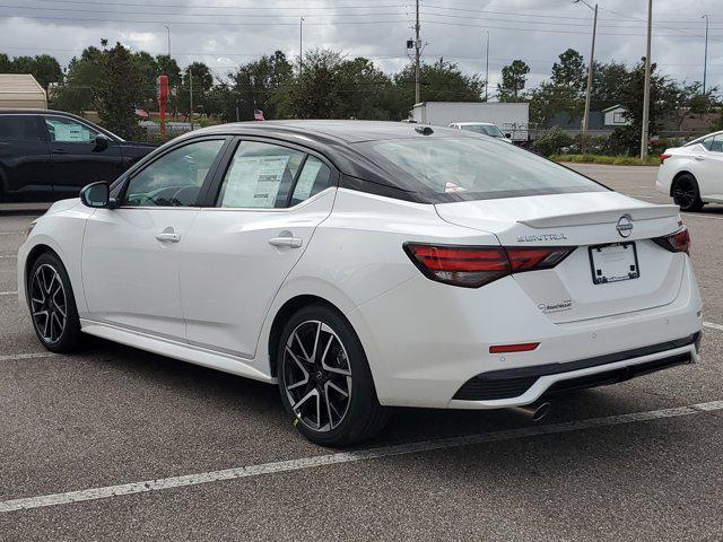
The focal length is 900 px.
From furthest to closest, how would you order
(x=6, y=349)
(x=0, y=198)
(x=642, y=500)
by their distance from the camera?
(x=0, y=198)
(x=6, y=349)
(x=642, y=500)

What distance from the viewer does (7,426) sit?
4.59 metres

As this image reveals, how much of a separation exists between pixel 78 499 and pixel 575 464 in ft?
6.98

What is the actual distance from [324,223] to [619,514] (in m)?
1.79

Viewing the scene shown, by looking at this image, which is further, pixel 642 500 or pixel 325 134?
pixel 325 134

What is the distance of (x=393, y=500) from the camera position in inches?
142

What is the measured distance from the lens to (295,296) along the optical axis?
165 inches

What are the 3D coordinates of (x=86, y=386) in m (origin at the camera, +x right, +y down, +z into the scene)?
(-1.62, 0.68, 5.30)

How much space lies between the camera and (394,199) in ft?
13.2

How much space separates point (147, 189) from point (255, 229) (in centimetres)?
127

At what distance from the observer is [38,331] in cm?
619

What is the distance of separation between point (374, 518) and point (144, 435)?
1.50 m

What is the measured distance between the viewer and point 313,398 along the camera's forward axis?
13.9 ft

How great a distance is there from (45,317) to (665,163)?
12.7 metres

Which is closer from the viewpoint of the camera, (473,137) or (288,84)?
(473,137)

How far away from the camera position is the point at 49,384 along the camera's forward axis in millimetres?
5352

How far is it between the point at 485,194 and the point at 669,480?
1465 mm

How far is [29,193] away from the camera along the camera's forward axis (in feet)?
49.8

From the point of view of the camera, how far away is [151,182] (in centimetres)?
543

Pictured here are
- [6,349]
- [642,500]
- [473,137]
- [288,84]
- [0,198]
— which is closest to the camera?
[642,500]

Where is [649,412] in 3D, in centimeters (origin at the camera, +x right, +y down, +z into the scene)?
(151, 74, 471)

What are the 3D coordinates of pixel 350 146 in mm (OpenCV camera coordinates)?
(-53, -616, 4438)

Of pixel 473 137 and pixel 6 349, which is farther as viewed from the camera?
pixel 6 349
